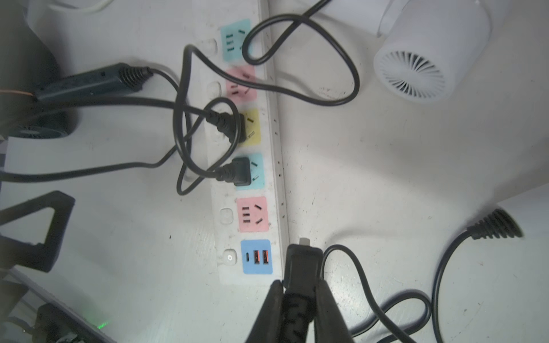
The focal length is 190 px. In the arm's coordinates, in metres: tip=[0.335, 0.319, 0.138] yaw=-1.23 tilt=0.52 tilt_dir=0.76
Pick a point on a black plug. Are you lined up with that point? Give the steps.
Black plug: pixel (303, 261)
Spot straight below the gripper: (293, 288)
Error right in the image: about 0.004 m
Error up in the image: about 0.012 m
Image right, in the arm's axes = (cos(yaw), sin(yaw)) = (cos(-1.23), sin(-1.23)) = (0.334, -0.942)
Image up, in the arm's axes = (-sin(yaw), cos(yaw)) = (0.942, 0.334)
Move = error right * image right + error up * image up = 0.004 * (0.334, -0.942) + 0.012 * (0.942, 0.334) = (0.013, 0.000) m
Goal = tip + move = (0.335, 0.319) + (0.013, 0.000) = (0.348, 0.319) m
Distance to move = sqrt(0.013^2 + 0.000^2) = 0.013 m
Lined up (within 0.02 m)? 0.013 < 0.02, so yes
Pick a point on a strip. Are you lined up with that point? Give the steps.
Strip: pixel (229, 193)
Spot straight below the gripper: (293, 288)
Error right in the image: about -0.089 m
Error up in the image: about 0.035 m
Image right, in the arm's axes = (cos(yaw), sin(yaw)) = (cos(-1.23), sin(-1.23)) = (0.334, -0.942)
Image up, in the arm's axes = (-sin(yaw), cos(yaw)) = (0.942, 0.334)
Move = error right * image right + error up * image up = -0.089 * (0.334, -0.942) + 0.035 * (0.942, 0.334) = (0.003, 0.096) m
Goal = tip + move = (0.335, 0.319) + (0.003, 0.096) = (0.338, 0.415) m
Distance to move = sqrt(0.003^2 + 0.096^2) = 0.096 m
Lined up (within 0.02 m)? 0.096 >= 0.02, so no
